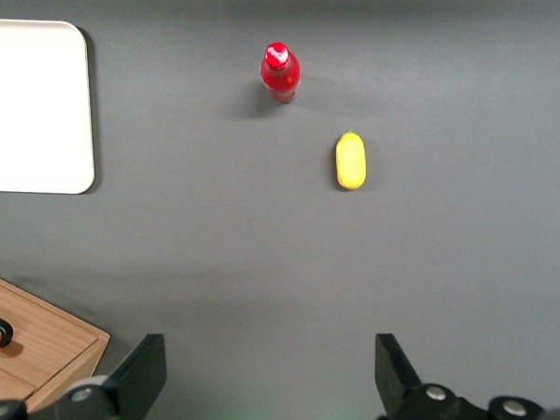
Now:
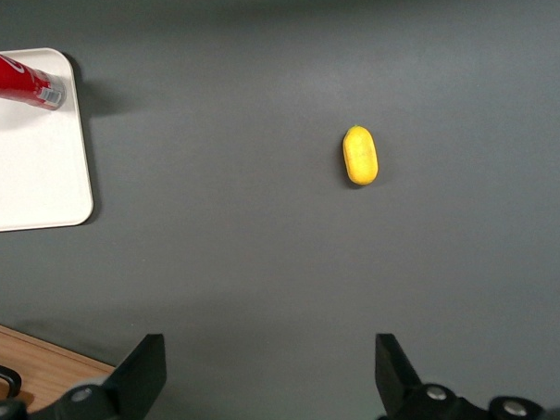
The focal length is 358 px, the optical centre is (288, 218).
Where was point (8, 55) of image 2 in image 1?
[26, 24]
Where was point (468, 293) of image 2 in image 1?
[438, 302]
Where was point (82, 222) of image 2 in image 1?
[83, 192]
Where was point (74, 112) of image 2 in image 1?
[84, 86]
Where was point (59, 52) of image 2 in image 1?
[74, 26]
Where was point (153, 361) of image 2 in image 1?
on the gripper
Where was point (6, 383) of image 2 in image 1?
out of view
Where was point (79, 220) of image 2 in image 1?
[80, 189]
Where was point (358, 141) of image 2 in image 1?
[350, 147]
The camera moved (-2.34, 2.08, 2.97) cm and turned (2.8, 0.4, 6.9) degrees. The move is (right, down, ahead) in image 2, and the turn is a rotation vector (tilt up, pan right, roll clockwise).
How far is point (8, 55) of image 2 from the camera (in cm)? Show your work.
In image 1: (26, 24)
Lens distortion: small
Corrected for the turn = (26, 24) rotated by (-2.8, -0.4, -6.9) degrees = (8, 77)
Shift in y = 77 - 55 = 22 px
Pixels from centre = 77 - 218 = -141 px
Depth = (focal length * move down - pixels from centre * move ahead) / shift = (358 * 2.08 - (-141) * 2.97) / 22 = (744.64 - (-418.77)) / 22 = 1163.41 / 22 = 52.9 cm
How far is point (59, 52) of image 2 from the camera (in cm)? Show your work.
In image 1: (74, 26)
Lens distortion: small
Corrected for the turn = (74, 26) rotated by (-2.8, -0.4, -6.9) degrees = (55, 74)
Shift in y = 74 - 52 = 22 px
Pixels from centre = 74 - 218 = -144 px
Depth = (focal length * move down - pixels from centre * move ahead) / shift = (358 * 2.08 - (-144) * 2.97) / 22 = (744.64 - (-427.68)) / 22 = 1172.32 / 22 = 53.3 cm
